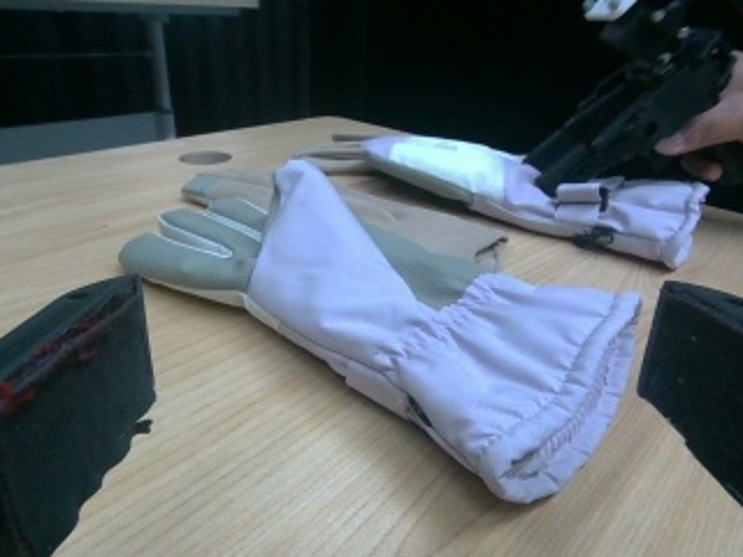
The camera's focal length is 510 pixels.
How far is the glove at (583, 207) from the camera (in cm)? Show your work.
Actual size ≈ 20.8 cm
Edges: (386, 173), (693, 227)
Apparent size = √((693 − 386)² + (227 − 173)²) = 312 px
Distance = focal length × actual size ÷ apparent size = 510 × 20.8 ÷ 312 = 34.0 cm
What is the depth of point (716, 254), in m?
0.335
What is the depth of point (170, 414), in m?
0.185
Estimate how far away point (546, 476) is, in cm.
15.4
